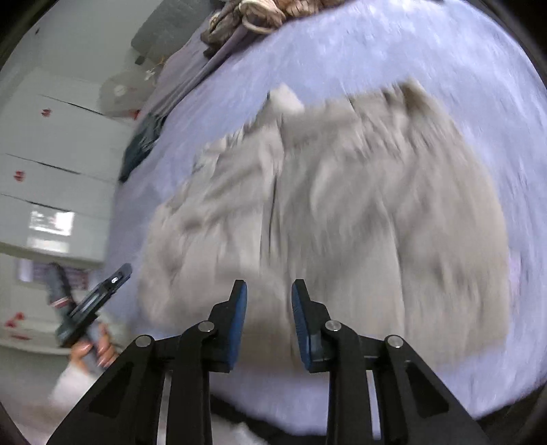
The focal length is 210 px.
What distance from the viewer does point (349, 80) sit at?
9.12 inches

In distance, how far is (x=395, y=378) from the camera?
0.151 feet

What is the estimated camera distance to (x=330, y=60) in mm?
256

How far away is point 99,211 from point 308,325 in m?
1.877

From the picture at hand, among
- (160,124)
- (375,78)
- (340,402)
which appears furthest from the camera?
(160,124)

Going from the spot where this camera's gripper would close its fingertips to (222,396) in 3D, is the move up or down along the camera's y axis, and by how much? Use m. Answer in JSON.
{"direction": "down", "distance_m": 0.195}

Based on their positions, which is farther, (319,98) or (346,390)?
(319,98)

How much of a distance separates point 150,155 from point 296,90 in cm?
63.0

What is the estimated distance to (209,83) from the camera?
0.521 metres

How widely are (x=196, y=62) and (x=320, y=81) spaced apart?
30.10 inches

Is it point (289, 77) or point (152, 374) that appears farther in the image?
point (289, 77)

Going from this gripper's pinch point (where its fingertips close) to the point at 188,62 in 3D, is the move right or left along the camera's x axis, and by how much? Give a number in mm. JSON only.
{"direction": "left", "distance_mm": 413}

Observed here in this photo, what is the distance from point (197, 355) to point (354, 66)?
376 mm

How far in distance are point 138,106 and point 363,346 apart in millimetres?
2485

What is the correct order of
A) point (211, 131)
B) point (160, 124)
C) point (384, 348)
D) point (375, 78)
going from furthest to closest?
point (160, 124)
point (211, 131)
point (375, 78)
point (384, 348)

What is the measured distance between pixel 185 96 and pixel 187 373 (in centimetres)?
83.7

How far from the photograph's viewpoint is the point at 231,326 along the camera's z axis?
8.0cm

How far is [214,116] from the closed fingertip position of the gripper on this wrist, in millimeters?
457

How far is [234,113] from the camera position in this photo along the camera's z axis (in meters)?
0.381

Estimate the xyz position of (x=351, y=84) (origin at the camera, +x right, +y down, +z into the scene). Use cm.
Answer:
(11.8, -21.4, 22.9)

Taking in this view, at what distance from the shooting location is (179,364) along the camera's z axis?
2.05 inches

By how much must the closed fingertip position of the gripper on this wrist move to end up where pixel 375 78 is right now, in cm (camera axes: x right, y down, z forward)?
(14.8, -25.3, 7.7)

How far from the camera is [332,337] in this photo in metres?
0.068

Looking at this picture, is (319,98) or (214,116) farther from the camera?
(214,116)

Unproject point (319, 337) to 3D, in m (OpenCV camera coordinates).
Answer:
(0.019, 0.040, 0.071)

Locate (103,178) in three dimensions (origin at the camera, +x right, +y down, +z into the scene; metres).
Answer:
(-1.410, -0.461, 1.333)

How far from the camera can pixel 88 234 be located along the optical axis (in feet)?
3.968
